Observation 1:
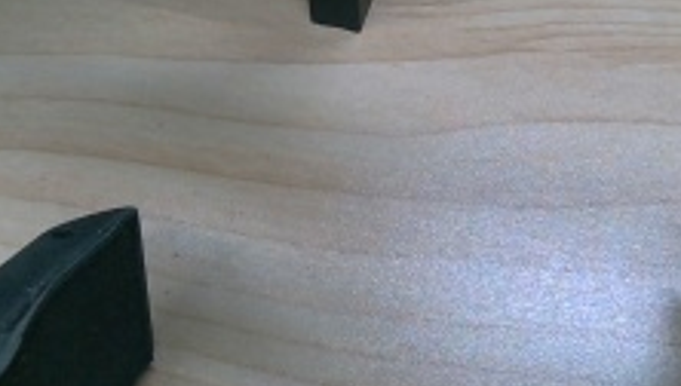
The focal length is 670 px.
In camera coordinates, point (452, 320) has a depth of 13.1 cm.
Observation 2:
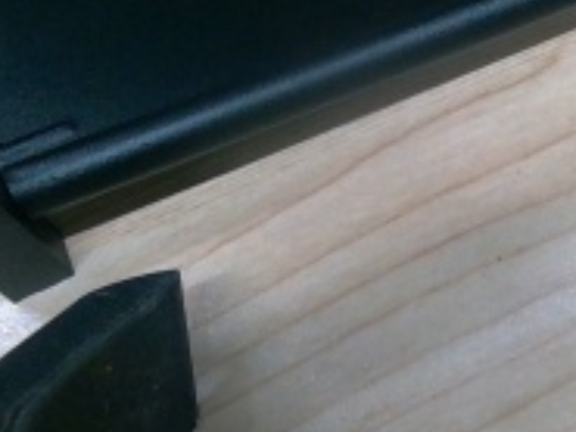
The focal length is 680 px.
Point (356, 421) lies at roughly 11.6 cm from the camera.
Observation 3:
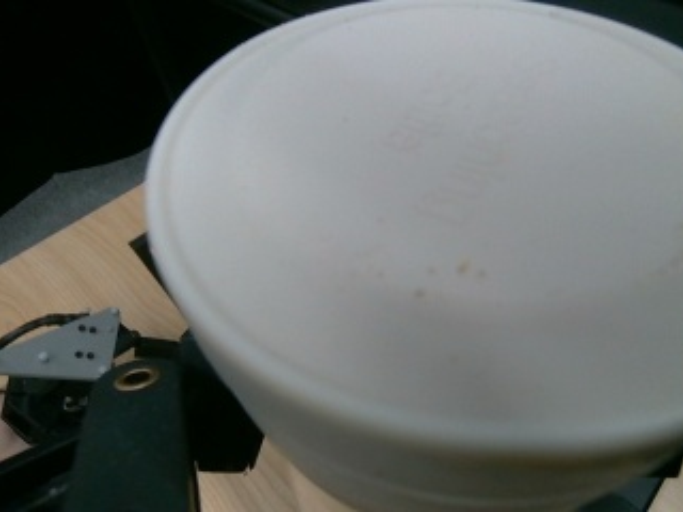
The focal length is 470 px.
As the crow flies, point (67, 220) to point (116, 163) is 24.1 cm.
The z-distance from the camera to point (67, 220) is 145.5 cm.
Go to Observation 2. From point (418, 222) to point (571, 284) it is 3.3 cm.
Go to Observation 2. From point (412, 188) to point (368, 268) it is 2.1 cm.
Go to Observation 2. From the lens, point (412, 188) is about 14.0 cm away.
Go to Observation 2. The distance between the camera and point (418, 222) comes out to 13.5 cm.
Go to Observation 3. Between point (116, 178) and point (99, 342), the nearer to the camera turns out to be point (99, 342).
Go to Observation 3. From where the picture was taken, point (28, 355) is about 32.3 cm away.
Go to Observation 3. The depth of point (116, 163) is 156.3 cm.
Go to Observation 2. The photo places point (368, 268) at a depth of 13.1 cm.
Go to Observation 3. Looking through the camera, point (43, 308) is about 51.0 cm away.
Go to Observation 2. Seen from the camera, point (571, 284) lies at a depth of 12.1 cm.
